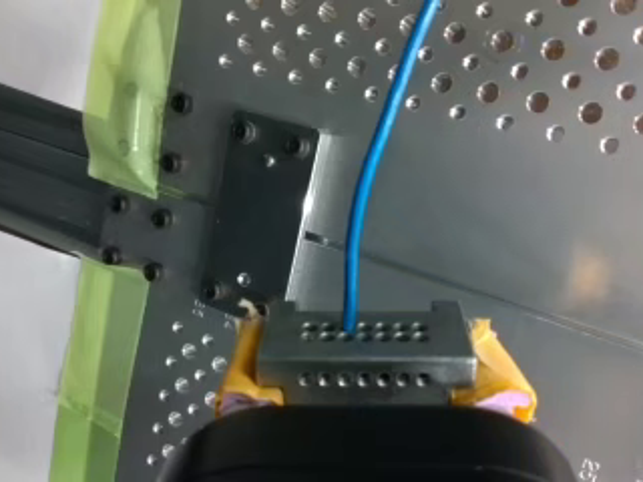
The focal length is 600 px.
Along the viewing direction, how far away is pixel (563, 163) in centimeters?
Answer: 23.2 centimeters
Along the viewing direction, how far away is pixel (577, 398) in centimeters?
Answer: 23.6 centimeters
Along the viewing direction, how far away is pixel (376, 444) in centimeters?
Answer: 7.7 centimeters
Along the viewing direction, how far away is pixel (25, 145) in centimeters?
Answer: 38.6 centimeters
